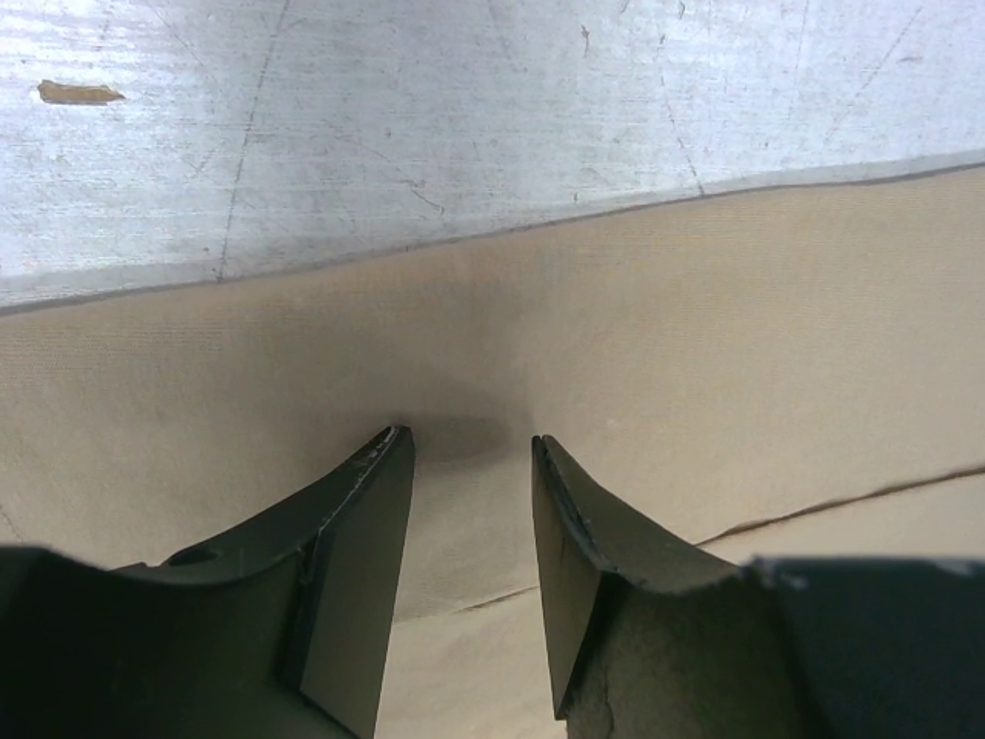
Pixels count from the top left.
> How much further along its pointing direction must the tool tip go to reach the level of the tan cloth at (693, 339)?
~3.2 centimetres
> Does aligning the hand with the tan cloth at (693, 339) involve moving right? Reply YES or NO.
YES
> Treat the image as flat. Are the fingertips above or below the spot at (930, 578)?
above
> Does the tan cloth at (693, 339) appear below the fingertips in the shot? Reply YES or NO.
NO
